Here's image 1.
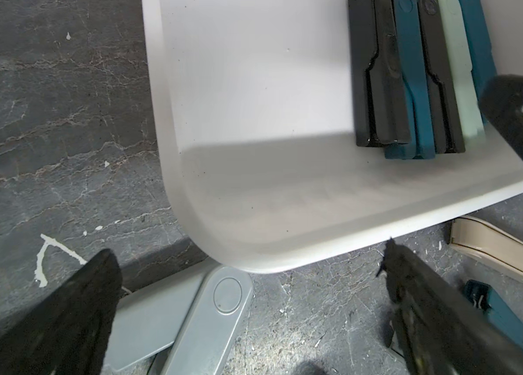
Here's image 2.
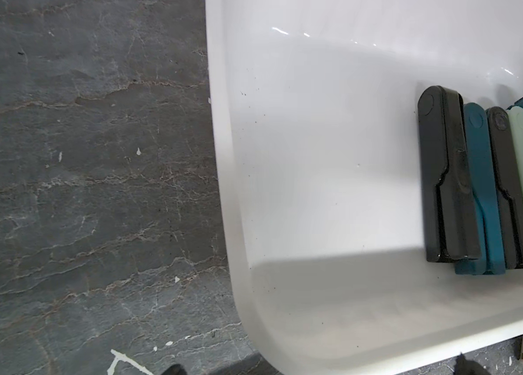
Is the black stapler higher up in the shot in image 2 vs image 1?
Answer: no
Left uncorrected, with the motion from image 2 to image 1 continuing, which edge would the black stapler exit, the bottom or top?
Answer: top
